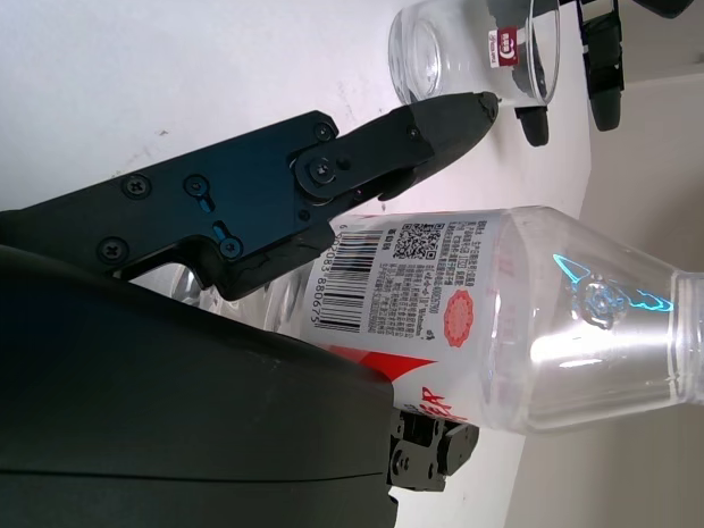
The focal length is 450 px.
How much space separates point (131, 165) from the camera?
0.14 m

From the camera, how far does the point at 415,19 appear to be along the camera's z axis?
239 mm

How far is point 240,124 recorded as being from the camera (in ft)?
0.56

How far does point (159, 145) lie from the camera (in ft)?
0.48

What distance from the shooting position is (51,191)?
0.403ft

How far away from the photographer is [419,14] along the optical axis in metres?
0.24

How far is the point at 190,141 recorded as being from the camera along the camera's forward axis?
0.16m

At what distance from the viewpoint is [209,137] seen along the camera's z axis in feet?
0.53
